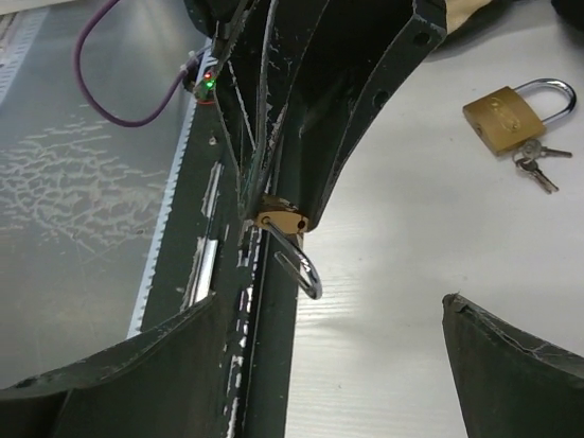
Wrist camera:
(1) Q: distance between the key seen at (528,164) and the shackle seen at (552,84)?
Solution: My estimate is 102mm.
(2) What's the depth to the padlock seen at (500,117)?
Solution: Looks like 397mm.
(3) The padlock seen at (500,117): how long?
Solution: About 103mm, I think.
